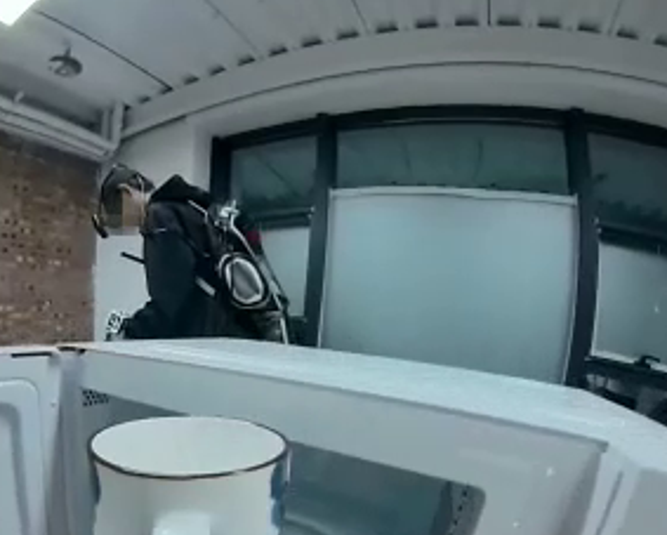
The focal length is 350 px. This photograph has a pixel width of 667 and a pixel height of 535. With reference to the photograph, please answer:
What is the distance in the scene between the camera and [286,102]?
8.685 feet

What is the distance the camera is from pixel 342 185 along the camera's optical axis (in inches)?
113.15

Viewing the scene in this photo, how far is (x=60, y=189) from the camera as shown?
256.6 cm

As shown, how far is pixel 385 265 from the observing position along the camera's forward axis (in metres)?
2.671

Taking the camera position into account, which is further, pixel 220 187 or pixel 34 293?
pixel 220 187

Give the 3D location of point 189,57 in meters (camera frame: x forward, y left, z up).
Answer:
(2.459, 0.882, 1.567)

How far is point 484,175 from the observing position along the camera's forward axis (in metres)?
2.654

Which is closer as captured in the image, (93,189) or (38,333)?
(38,333)

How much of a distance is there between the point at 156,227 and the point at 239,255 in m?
0.296

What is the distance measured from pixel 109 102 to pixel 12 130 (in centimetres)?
86.0

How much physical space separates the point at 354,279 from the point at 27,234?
2.569 meters

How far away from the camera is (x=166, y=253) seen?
3.674 ft

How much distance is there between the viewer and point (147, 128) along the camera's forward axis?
2866 millimetres

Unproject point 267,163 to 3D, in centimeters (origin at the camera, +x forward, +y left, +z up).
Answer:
(304.5, 49.6, 85.9)

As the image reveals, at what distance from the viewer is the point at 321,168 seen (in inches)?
112.20

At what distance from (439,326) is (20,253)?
314.7 centimetres
